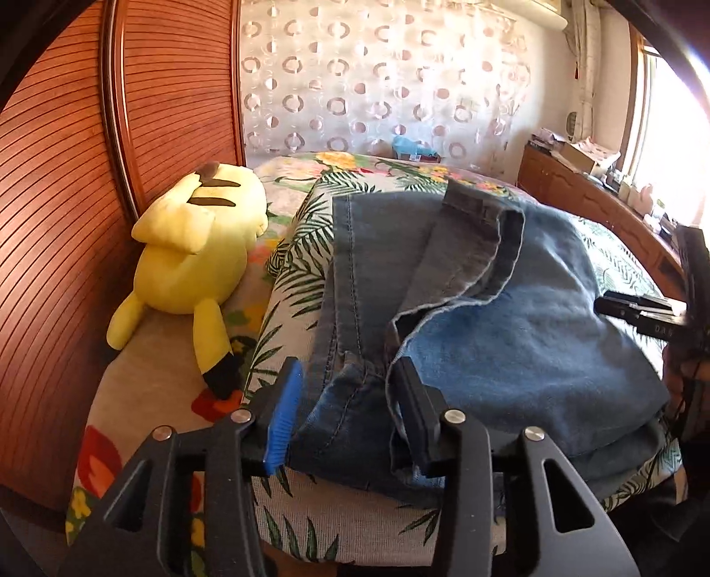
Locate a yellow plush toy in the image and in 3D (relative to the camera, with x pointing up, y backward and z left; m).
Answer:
[195,248], at (0.073, -0.353, 0.225)

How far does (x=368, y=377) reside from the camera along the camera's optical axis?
145mm

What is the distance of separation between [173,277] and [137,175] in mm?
330

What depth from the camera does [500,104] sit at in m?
1.450

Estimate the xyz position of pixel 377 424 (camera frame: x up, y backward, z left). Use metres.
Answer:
(-0.062, -0.126, -0.014)

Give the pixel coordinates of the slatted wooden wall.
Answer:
(58, 187)

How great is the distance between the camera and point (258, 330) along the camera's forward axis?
0.466 metres

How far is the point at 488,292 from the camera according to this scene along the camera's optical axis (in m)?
0.160

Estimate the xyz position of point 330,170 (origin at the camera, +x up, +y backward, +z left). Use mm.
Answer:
(551, -1096, 78)

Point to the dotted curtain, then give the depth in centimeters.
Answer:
(377, 80), 146.2 centimeters

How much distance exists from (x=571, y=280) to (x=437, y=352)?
14.3cm

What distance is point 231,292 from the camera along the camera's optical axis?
1.588 feet

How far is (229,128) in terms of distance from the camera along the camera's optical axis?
2.884ft

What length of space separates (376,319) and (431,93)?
2.080 metres

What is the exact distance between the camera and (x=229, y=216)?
46.7 cm

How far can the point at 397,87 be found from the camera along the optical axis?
1.498 meters

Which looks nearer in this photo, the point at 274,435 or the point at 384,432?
the point at 274,435

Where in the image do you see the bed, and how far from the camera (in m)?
(292,262), 0.238 m

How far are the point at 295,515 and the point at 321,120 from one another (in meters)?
2.106

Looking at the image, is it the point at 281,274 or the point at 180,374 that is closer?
the point at 281,274

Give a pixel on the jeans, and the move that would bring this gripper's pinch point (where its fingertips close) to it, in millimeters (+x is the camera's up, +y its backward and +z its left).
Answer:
(510, 337), offset (10, -20, -102)

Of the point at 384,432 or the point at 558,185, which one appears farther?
the point at 558,185
